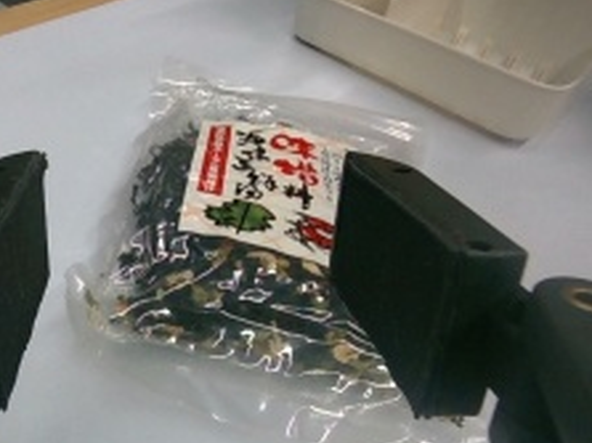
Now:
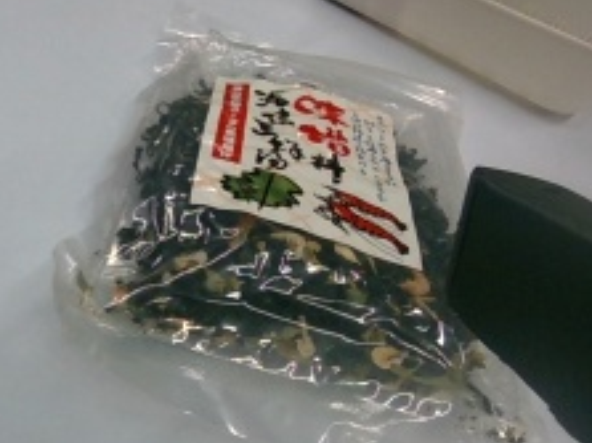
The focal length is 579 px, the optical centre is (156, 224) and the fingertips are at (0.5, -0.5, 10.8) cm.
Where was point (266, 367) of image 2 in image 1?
[243, 362]
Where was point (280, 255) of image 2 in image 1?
[254, 272]
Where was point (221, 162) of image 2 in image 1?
[205, 195]
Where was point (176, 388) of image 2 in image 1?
[170, 383]
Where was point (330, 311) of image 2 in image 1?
[298, 316]
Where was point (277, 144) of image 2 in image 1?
[254, 177]
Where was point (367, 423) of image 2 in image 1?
[329, 407]
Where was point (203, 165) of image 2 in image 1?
[189, 198]
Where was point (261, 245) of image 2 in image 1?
[238, 263]
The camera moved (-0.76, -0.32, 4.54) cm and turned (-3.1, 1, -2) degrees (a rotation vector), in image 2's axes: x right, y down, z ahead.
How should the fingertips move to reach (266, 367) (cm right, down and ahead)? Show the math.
Same point in image 1: (243, 362)
Lens distortion: small
Corrected for the turn = (243, 362) rotated by (3.1, -1, 2) degrees = (228, 332)
Shift in x = 228 - 266 = -38 px
Pixels from centre = 228 - 156 = 72 px
Depth = (focal length * move right - pixels from centre * move ahead) / shift = (579 * (-0.76) - 72 * 4.54) / (-38) = (-440.04 - 326.88) / (-38) = -766.92 / (-38) = 20.2 cm
Right of the camera = (x - centre x) * depth / focal length = (266 - 156) * 20.2 / 579 = 3.8 cm
Down from the camera = (y - centre y) * depth / focal length = (367 - 224) * 20.2 / 579 = 5.0 cm
From the fingertips = (right, down, depth) - fingertips = (3.8, 5.0, 20.2) - (0.5, -0.5, 10.8) = (3.3, 5.5, 9.4) cm
If I closed now, would that point be between the fingertips? no
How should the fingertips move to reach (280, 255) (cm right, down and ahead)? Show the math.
Same point in image 1: (254, 272)
Lens distortion: small
Corrected for the turn = (254, 272) rotated by (3.1, -1, 2) degrees = (242, 244)
Shift in x = 242 - 280 = -38 px
Pixels from centre = 242 - 156 = 86 px
Depth = (focal length * move right - pixels from centre * move ahead) / shift = (579 * (-0.76) - 86 * 4.54) / (-38) = (-440.04 - 390.44) / (-38) = -830.48 / (-38) = 21.9 cm
Right of the camera = (x - centre x) * depth / focal length = (280 - 156) * 21.9 / 579 = 4.7 cm
Down from the camera = (y - centre y) * depth / focal length = (255 - 224) * 21.9 / 579 = 1.2 cm
From the fingertips = (right, down, depth) - fingertips = (4.7, 1.2, 21.9) - (0.5, -0.5, 10.8) = (4.2, 1.7, 11.1) cm
If I closed now, would that point be between the fingertips? no
